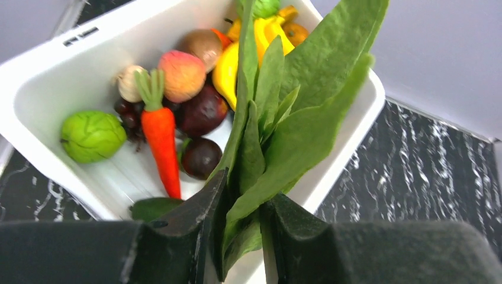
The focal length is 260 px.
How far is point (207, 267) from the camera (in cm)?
8.3
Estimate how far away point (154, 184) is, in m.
0.38
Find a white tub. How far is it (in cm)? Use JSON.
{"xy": [56, 78], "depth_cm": 25.4}
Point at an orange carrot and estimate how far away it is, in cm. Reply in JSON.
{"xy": [157, 116], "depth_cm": 32.1}
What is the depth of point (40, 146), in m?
0.22
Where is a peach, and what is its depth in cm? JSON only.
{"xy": [183, 67], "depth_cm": 31.7}
